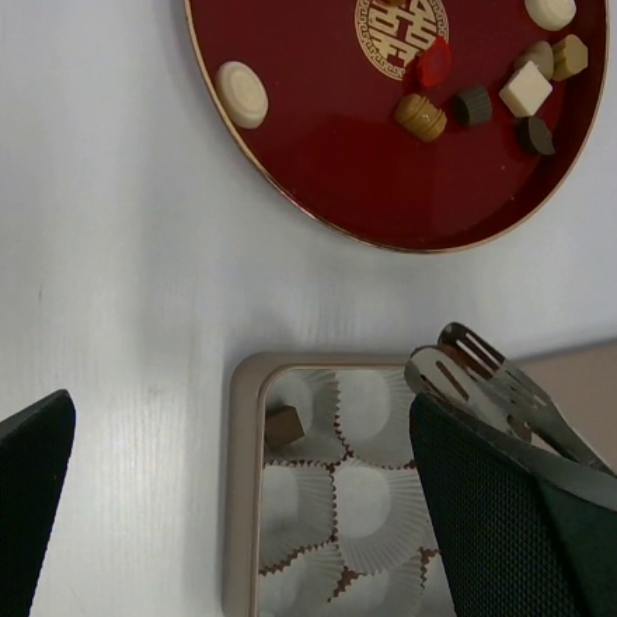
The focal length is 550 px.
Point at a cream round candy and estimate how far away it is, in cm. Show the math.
Pixel: (239, 84)
Edges: (227, 64), (258, 125)
Size in the image = √((258 - 227)² + (125 - 64)²) = 68 px
True size ≈ 3.7 cm
Distance from the camera = focal length · true size / size in the image = 550 · 3.7 / 68 = 29.9 cm
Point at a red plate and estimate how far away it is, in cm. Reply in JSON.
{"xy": [328, 59], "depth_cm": 34.0}
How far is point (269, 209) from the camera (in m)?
0.339
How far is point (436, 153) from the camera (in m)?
0.368
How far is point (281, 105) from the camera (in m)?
0.333
